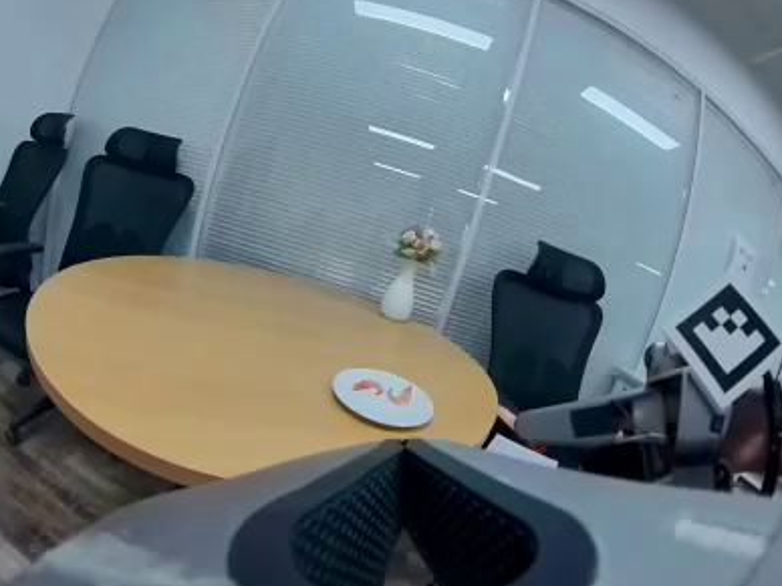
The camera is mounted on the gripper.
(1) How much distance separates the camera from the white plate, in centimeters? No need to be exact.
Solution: 39 centimetres.
